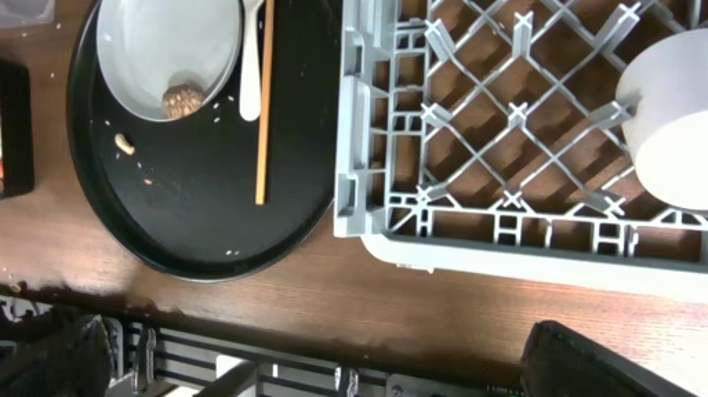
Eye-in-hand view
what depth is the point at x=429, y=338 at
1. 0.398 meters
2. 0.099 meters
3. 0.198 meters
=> 1.
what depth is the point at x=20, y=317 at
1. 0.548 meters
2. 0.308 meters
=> 1.
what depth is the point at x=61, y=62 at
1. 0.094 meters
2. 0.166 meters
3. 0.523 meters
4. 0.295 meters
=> 3.
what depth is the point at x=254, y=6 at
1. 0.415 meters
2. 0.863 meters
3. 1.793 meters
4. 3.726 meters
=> 1.
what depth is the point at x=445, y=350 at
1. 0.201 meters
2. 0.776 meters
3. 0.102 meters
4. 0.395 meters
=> 4.
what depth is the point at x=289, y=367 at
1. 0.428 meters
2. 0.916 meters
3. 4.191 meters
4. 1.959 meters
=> 1.
